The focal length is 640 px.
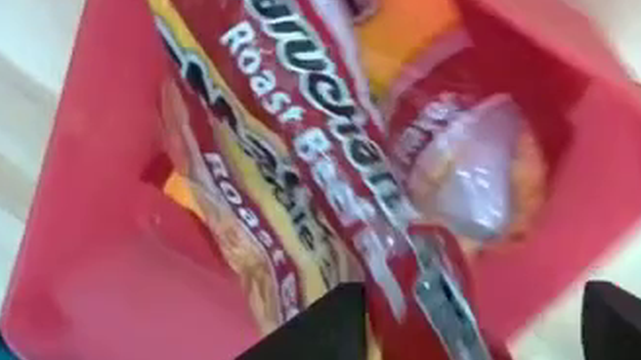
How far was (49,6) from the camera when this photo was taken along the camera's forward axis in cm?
23.3

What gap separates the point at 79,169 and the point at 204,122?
0.07 metres

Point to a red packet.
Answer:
(376,278)

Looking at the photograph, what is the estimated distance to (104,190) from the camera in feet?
0.68

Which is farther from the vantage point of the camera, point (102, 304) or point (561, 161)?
point (102, 304)

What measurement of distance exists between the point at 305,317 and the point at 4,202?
0.24 m

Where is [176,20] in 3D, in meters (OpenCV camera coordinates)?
(-0.027, -0.031, 0.134)

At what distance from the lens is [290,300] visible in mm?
142

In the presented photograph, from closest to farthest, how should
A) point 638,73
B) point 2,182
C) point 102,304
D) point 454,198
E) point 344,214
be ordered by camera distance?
point 344,214, point 454,198, point 638,73, point 102,304, point 2,182

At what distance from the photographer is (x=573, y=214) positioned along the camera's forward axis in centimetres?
15.3

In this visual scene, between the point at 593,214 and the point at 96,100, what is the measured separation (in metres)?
0.13

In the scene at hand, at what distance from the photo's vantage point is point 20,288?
21.4 cm

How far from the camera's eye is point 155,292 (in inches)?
9.30

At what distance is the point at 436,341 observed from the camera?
115 millimetres

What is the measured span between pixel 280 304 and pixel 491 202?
0.06 metres

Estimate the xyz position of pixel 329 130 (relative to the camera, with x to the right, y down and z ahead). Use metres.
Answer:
(0.002, -0.009, 0.124)

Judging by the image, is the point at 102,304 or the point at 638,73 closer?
the point at 638,73

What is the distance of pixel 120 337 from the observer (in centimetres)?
22.7
